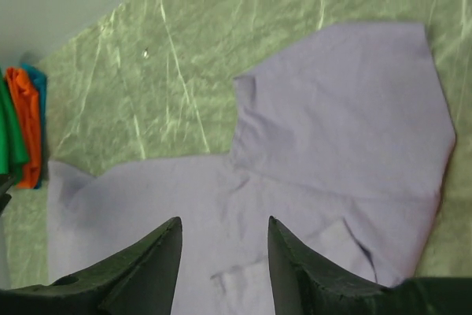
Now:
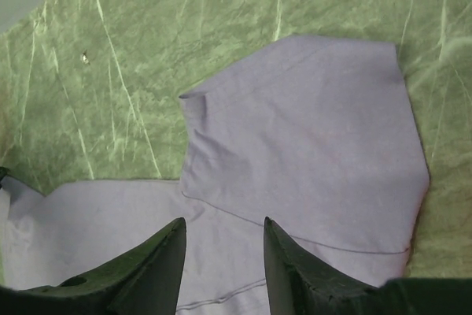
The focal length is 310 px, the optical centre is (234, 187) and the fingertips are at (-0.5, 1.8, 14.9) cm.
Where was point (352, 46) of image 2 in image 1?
[386, 27]
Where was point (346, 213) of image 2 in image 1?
[381, 169]
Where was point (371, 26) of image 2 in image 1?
[402, 13]
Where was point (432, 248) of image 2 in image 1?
[459, 198]
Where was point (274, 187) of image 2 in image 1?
[315, 152]
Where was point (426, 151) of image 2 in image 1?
[452, 112]
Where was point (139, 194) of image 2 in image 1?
[188, 168]
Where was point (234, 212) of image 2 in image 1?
[278, 177]
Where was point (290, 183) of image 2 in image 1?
[330, 147]
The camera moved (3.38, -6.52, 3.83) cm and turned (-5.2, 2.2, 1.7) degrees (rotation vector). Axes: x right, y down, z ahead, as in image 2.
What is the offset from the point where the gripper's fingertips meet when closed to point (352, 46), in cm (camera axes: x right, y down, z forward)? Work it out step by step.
Match in image 1: (386, 27)
Lens distortion: small
Corrected for the turn = (386, 27) rotated by (5.2, -2.2, -1.7) degrees = (374, -12)
Shift in y = -12 - 46 = -58 px
Pixels from centre = -12 - 187 = -199 px
Depth = (focal length * move down - pixels from centre * move ahead) / shift = (310 * (-6.52) - (-199) * 3.83) / (-58) = (-2021.2 - (-762.17)) / (-58) = -1259.03 / (-58) = 21.7 cm
Right of the camera ~ 8.4 cm
Down from the camera ~ -10.0 cm
From the fingertips = (right, down, depth) - fingertips = (8.4, -10.0, 21.7) - (-0.5, 1.8, 14.9) = (8.9, -11.8, 6.8) cm
Would the fingertips close on that exact spot? no
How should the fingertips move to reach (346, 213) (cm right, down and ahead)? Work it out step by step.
Match in image 1: (381, 169)
Lens distortion: small
Corrected for the turn = (381, 169) rotated by (5.2, -2.2, -1.7) degrees = (367, 137)
Shift in y = 137 - 213 = -76 px
Pixels from centre = 137 - 187 = -50 px
Depth = (focal length * move down - pixels from centre * move ahead) / shift = (310 * (-6.52) - (-50) * 3.83) / (-76) = (-2021.2 - (-191.5)) / (-76) = -1829.7 / (-76) = 24.1 cm
Right of the camera = (x - centre x) * depth / focal length = (346 - 234) * 24.1 / 310 = 8.7 cm
Down from the camera = (y - centre y) * depth / focal length = (213 - 187) * 24.1 / 310 = 2.0 cm
From the fingertips = (right, down, depth) - fingertips = (8.7, 2.0, 24.1) - (-0.5, 1.8, 14.9) = (9.2, 0.2, 9.2) cm
Would the fingertips close on that exact spot? no
